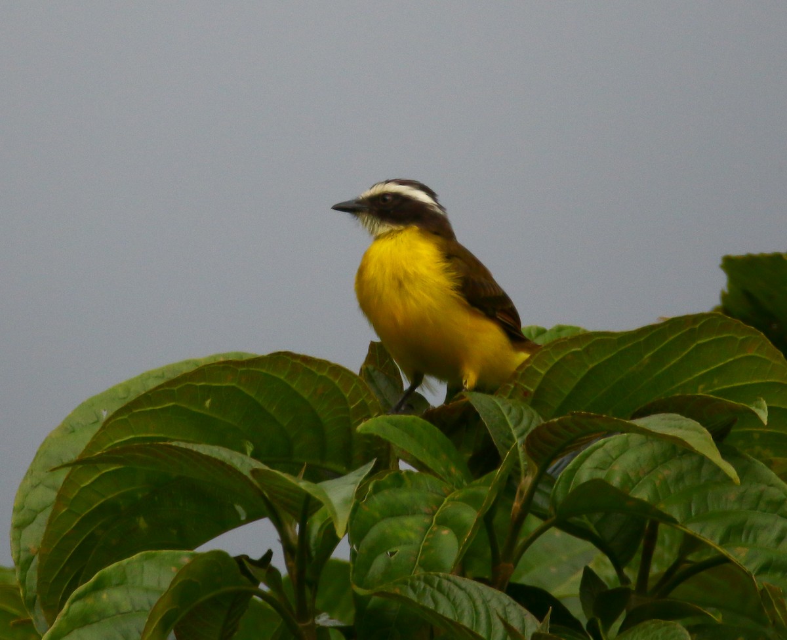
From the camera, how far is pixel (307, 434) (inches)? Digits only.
20.1
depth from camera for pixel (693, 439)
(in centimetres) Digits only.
45.0
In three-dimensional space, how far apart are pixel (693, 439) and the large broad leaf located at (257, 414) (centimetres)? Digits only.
15.5
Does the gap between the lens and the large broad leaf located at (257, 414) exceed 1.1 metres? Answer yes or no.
no
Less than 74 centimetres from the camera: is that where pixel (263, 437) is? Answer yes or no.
yes
